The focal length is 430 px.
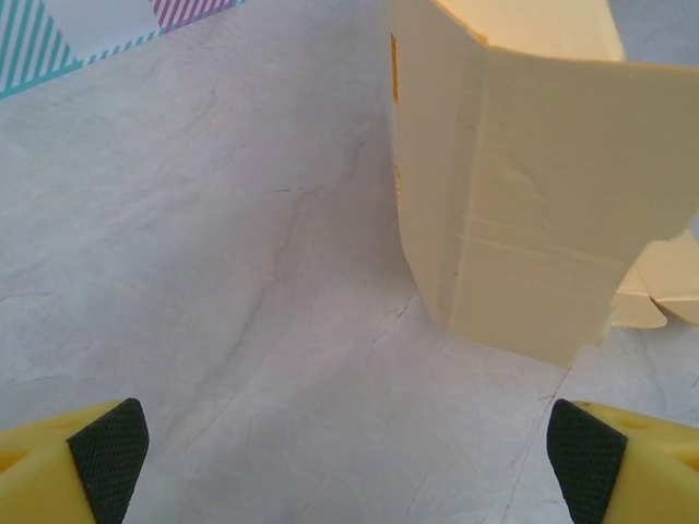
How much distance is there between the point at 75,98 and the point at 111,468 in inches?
14.72

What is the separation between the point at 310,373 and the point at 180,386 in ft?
0.209

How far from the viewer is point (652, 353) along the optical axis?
205 mm

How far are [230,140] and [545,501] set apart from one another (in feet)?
0.940

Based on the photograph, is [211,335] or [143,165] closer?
[211,335]

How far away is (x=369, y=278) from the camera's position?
0.238m

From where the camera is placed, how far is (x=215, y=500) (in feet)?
0.587

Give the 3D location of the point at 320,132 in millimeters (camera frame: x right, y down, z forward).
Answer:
(-17, -95, 313)

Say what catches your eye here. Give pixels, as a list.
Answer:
- box [535, 209]

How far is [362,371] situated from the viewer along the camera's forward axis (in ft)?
0.681

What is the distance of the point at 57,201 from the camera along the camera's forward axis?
28.7 centimetres

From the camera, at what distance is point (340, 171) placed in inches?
11.36

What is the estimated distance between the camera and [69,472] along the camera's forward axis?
0.069 metres

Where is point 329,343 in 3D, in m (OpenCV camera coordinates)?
(-0.007, 0.040, 0.217)

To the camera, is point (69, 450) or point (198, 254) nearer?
point (69, 450)

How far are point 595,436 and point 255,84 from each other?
351mm

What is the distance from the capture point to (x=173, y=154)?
30.8 cm

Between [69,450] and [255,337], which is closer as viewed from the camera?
[69,450]
